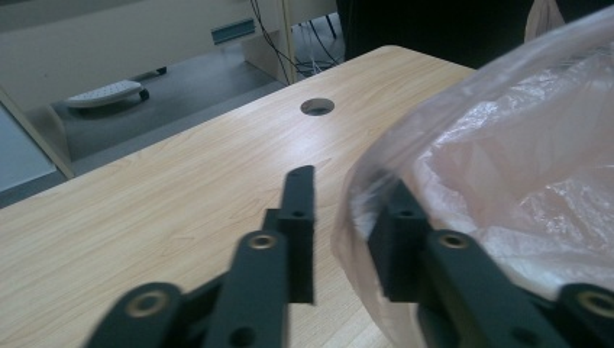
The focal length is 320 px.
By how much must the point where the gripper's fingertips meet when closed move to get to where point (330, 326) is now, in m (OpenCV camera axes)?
(0.007, 0.104, 0.114)

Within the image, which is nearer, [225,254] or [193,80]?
[225,254]

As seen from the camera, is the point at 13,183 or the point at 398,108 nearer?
the point at 398,108

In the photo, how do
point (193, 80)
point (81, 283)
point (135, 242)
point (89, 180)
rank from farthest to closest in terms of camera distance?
point (193, 80) → point (89, 180) → point (135, 242) → point (81, 283)

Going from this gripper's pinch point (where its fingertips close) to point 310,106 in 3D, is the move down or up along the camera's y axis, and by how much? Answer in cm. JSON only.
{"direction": "up", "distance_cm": 10.7}

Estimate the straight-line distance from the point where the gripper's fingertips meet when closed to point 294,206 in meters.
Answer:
0.03

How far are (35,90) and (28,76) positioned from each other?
0.05 metres

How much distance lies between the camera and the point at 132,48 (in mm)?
1256

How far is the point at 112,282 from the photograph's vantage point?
0.894 feet

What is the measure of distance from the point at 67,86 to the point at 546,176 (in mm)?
1515

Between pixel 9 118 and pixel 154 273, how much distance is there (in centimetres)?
128.3

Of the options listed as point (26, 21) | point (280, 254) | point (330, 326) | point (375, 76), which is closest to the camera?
point (280, 254)

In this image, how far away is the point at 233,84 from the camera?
1874 millimetres

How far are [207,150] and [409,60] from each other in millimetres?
376

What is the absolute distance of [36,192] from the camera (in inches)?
47.69

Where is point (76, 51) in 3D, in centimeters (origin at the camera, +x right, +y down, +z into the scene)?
(-85.8, -45.4, 115.3)

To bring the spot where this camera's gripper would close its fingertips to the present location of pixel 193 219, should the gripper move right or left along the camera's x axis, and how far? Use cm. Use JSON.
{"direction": "left", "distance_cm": 12.6}

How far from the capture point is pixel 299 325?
23.1 cm

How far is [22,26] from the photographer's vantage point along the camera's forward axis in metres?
1.04

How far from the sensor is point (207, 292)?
0.07 metres

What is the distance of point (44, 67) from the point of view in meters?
1.12

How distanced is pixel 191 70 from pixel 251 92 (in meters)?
0.57

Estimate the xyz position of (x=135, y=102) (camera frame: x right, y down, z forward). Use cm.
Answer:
(-99.8, -41.6, 180.8)

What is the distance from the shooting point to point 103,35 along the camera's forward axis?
117.5 centimetres

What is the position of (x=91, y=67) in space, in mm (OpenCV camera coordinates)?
(-840, -415, 1212)

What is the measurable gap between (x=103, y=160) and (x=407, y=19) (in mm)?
1461

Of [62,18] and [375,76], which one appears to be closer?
[375,76]
